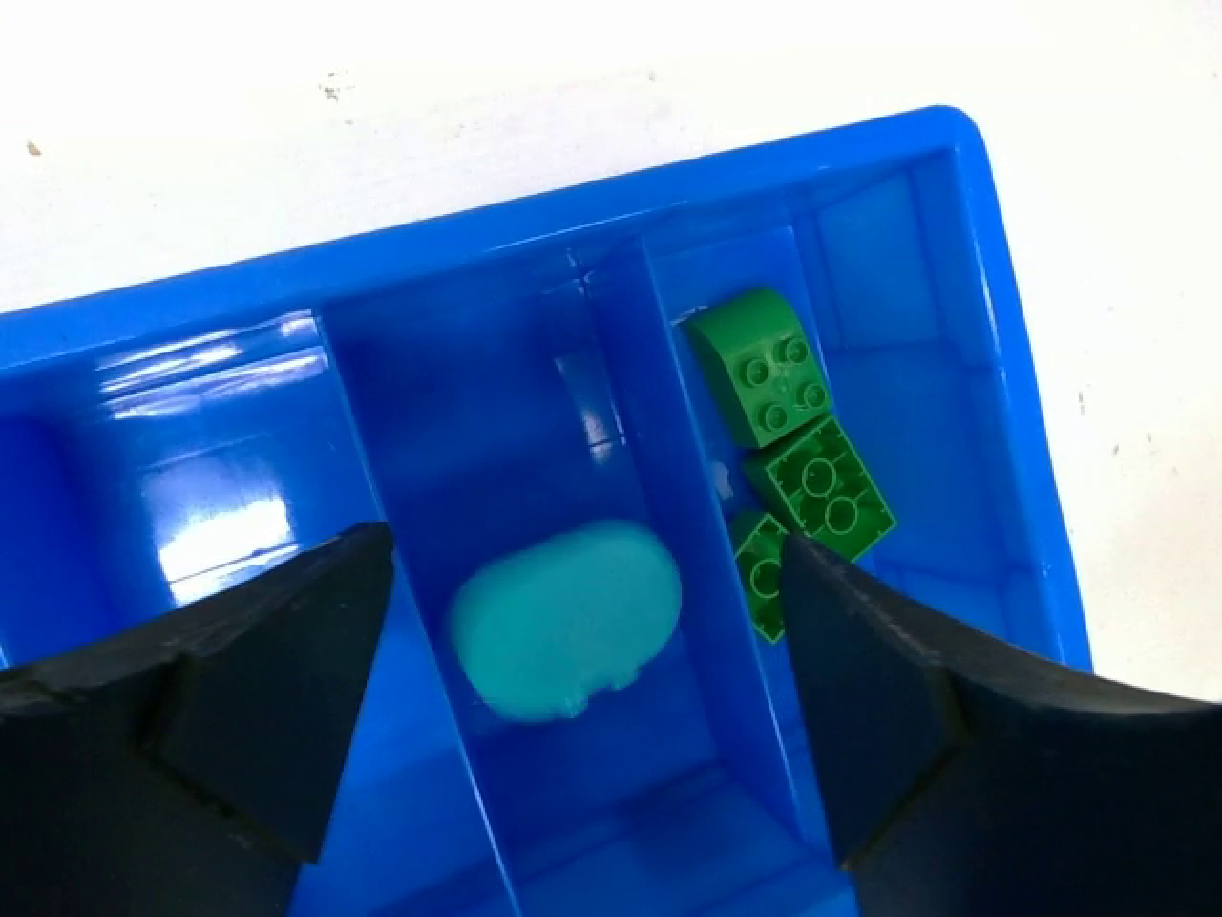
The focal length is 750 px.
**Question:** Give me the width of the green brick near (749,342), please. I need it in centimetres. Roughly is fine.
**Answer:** 4 centimetres

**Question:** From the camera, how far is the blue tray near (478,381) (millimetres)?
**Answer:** 237 millimetres

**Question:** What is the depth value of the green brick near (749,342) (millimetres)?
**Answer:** 241 millimetres

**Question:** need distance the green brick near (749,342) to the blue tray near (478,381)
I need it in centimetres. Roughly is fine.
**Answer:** 9 centimetres

